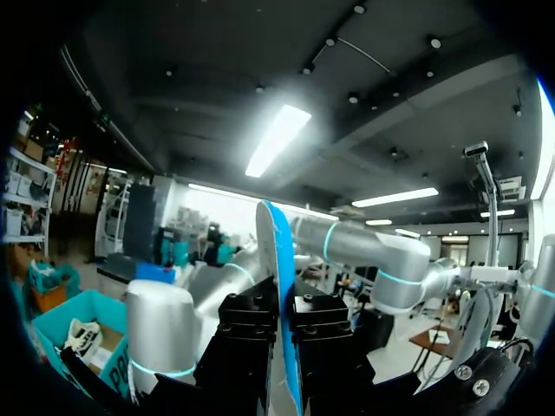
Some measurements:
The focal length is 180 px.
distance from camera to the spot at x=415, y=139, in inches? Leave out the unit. 85.3
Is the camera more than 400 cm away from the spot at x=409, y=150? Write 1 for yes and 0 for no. 0
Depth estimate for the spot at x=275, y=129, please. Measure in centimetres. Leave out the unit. 186.7
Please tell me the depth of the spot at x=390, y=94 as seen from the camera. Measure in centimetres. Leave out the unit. 145.1
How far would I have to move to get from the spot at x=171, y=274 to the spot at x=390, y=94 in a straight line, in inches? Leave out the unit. 108.4
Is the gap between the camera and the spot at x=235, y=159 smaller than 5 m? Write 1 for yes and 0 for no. 1
